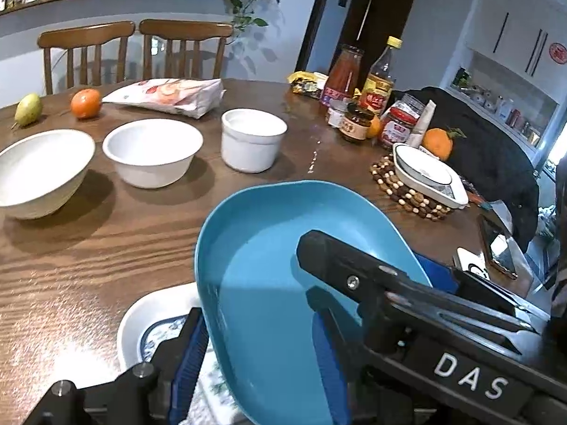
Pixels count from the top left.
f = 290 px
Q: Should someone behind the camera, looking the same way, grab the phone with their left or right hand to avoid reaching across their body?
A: right
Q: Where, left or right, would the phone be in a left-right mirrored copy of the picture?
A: left
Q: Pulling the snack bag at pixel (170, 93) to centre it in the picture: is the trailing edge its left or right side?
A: left
